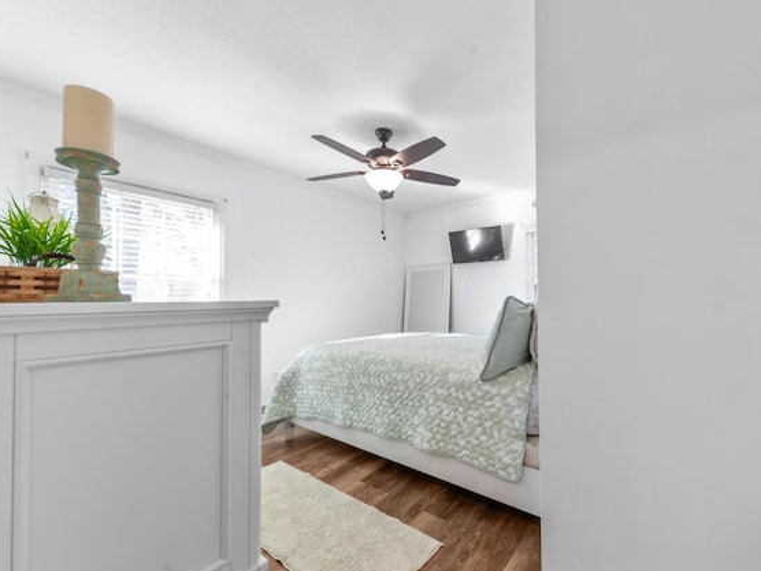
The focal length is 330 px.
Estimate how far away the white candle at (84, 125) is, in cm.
81.4
